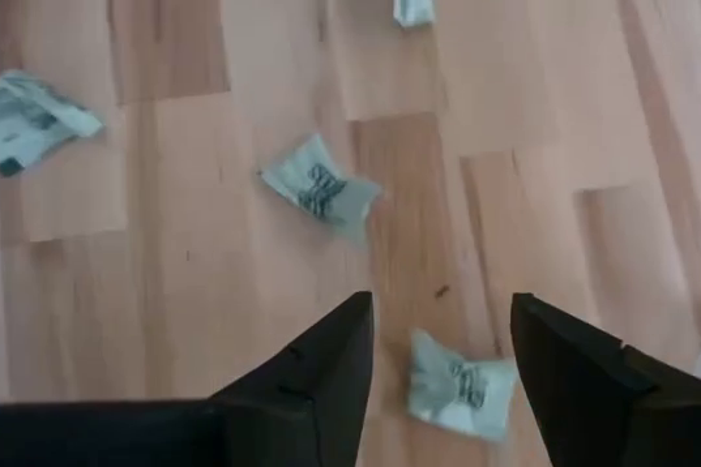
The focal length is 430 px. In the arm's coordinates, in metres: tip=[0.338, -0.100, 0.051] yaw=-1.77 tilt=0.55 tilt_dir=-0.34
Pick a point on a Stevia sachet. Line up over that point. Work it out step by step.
Stevia sachet: at (462, 390)
Going straight down, the gripper lands at: (420, 311)
Gap right in the picture ≈ 0.017 m
Gap up in the picture ≈ -0.030 m
Picture right, in the arm's axes = (cos(yaw), sin(yaw)) = (cos(-1.77), sin(-1.77)) = (-0.198, -0.980)
Picture up, in the arm's axes = (-sin(yaw), cos(yaw)) = (0.980, -0.198)
Move = gap right × picture right + gap up × picture up = 0.017 × (-0.198, -0.980) + (-0.030) × (0.980, -0.198) = (-0.033, -0.011) m
Goal = tip + move = (0.338, -0.100) + (-0.033, -0.011) = (0.305, -0.111) m
Distance to move = √((-0.033)² + (-0.011)²) = 0.035 m
Lined up before the move (within 0.02 m)? 0.035 ≥ 0.02, so no
